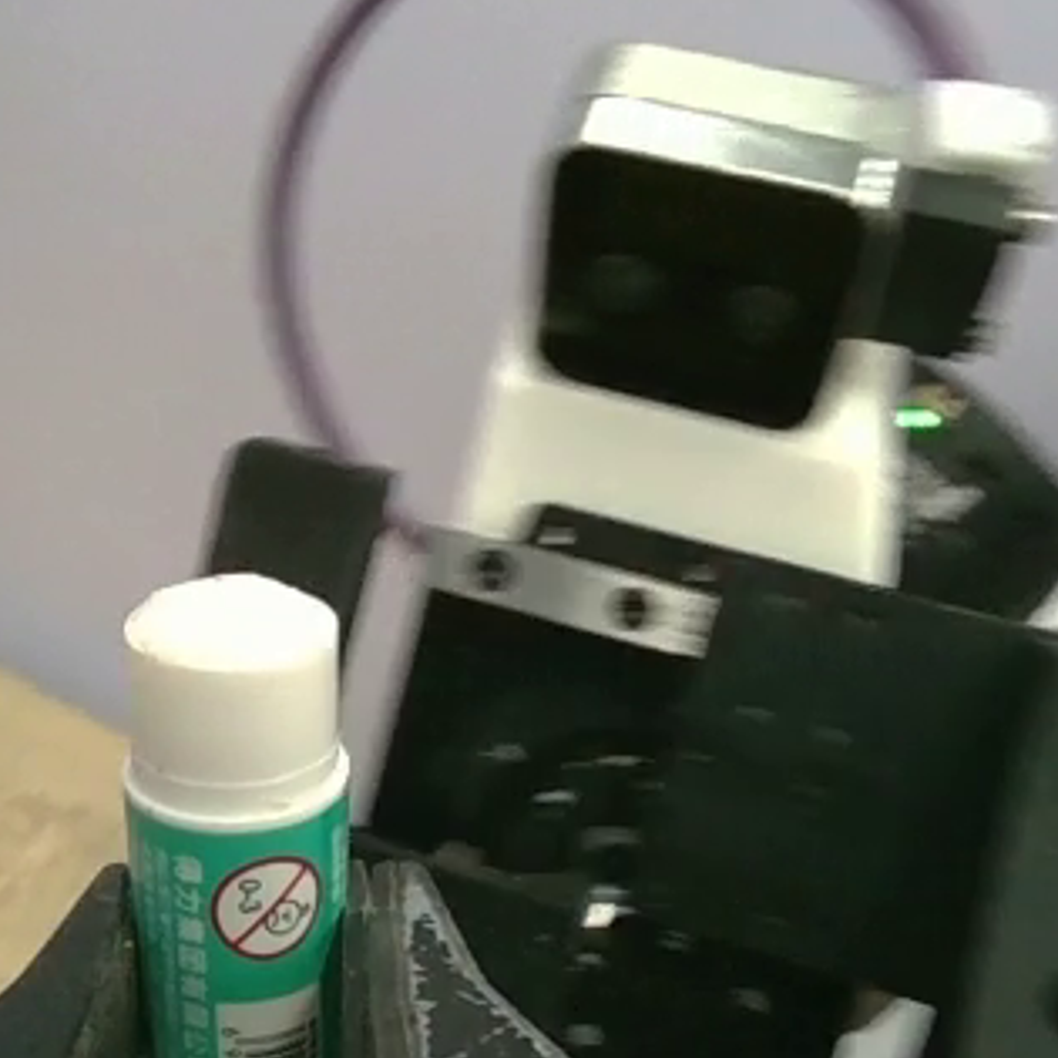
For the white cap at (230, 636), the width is 1.7 centimeters.
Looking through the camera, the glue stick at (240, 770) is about 11.7 centimeters away.
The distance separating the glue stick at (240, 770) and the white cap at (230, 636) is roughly 1.1 centimeters.
